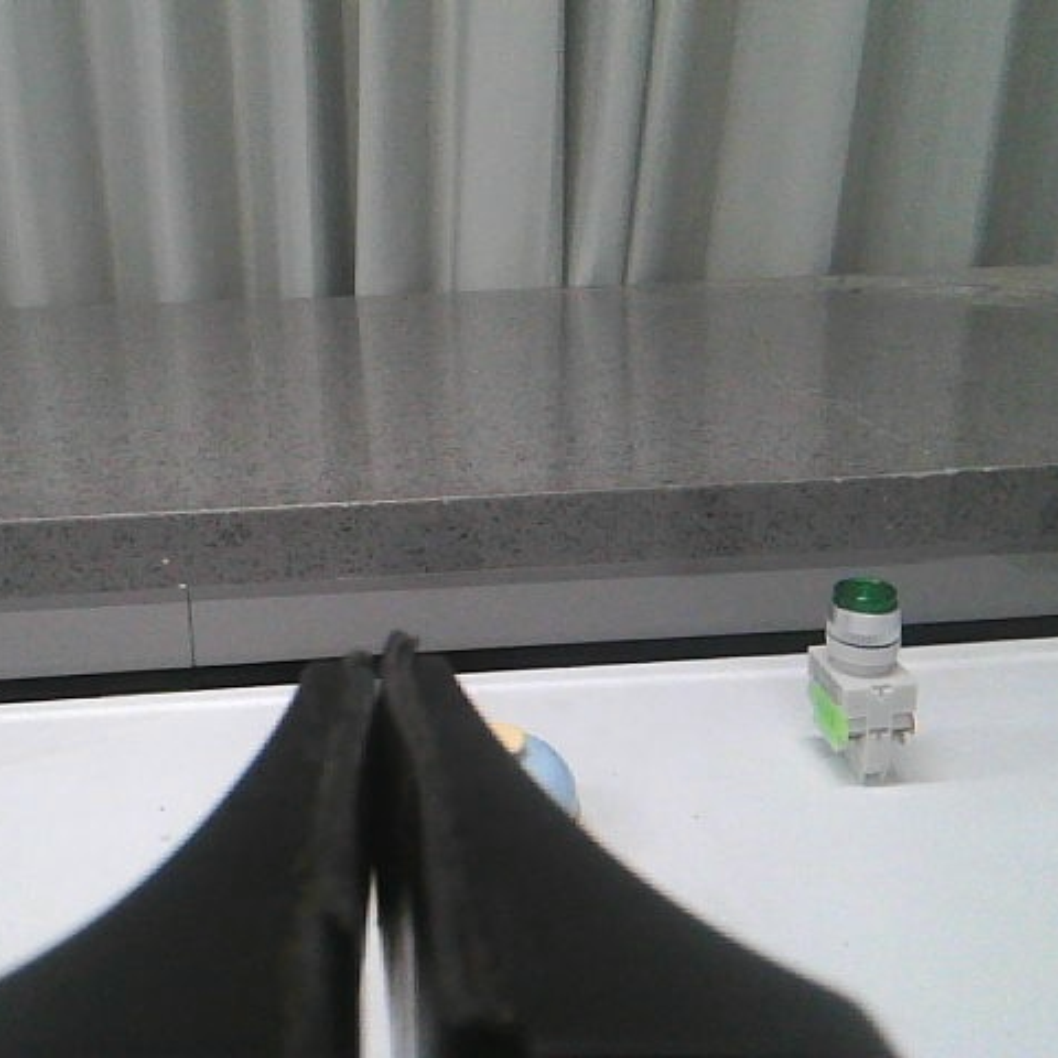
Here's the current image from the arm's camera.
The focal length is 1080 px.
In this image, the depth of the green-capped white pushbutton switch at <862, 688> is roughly 17 inches.
